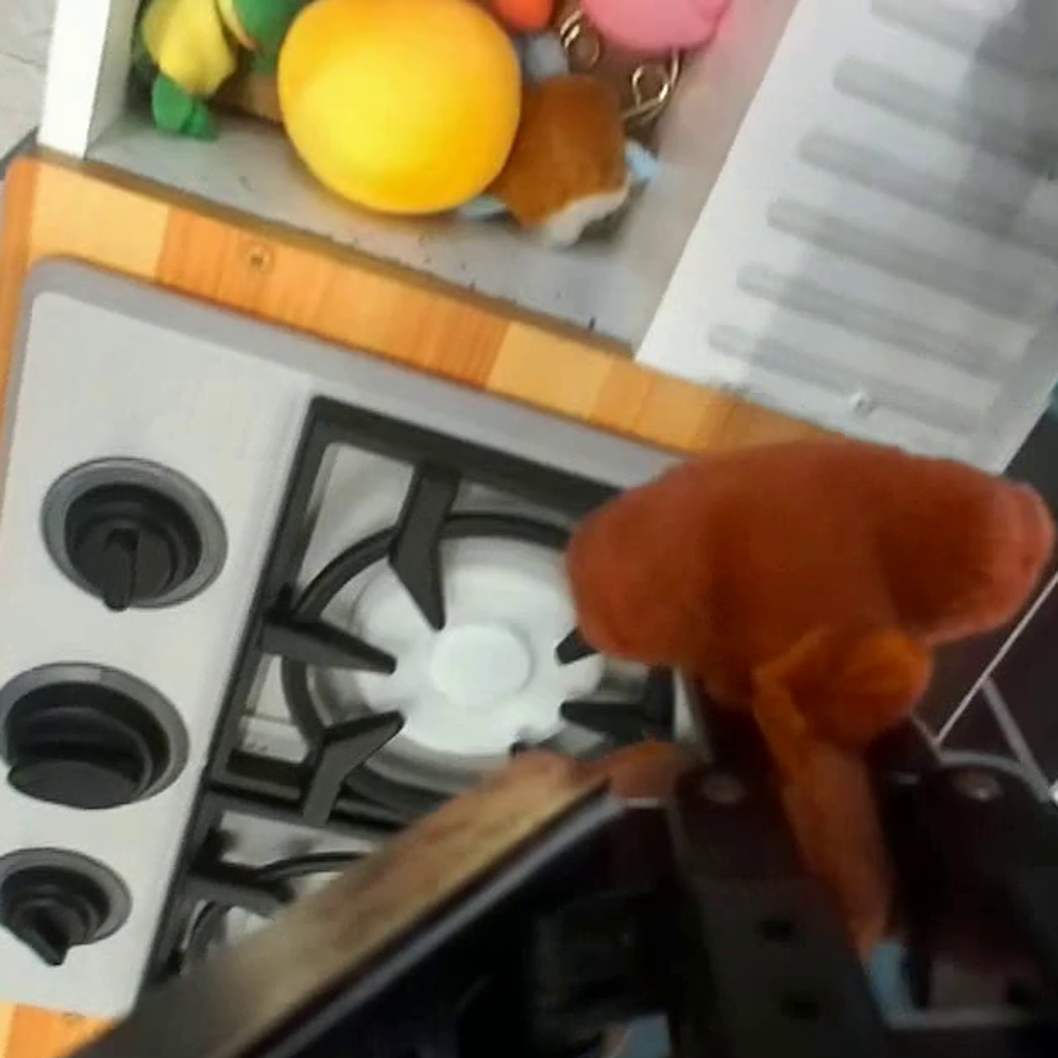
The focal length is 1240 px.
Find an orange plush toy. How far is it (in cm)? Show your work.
Location: (777, 573)
Edge pixels: (569, 551), (917, 703)
Size in the image = sqrt((917 - 569)^2 + (703 - 551)^2) = 380 px
True size: about 4.6 cm
Depth = focal length * true size / size in the image = 1240 * 4.6 / 380 = 15.0 cm
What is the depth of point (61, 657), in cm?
37.4
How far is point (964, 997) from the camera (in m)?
0.11
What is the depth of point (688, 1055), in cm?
9.3
